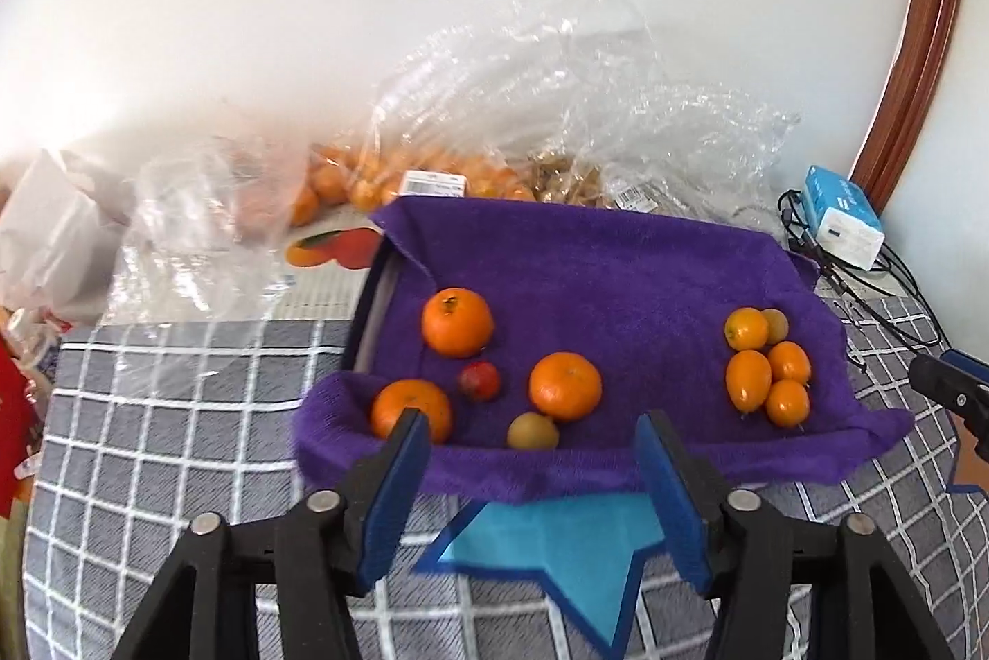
With the camera looking straight north, which compass direction, west or east, leads from the orange seen at (x=565, y=385) toward the tangerine seen at (x=415, y=391)?
Answer: west
If the orange seen at (x=565, y=385) and the tangerine seen at (x=415, y=391) were packed in a box in reverse order from how the photo shows them, which side would the orange seen at (x=565, y=385) be on, right or left?
Answer: left
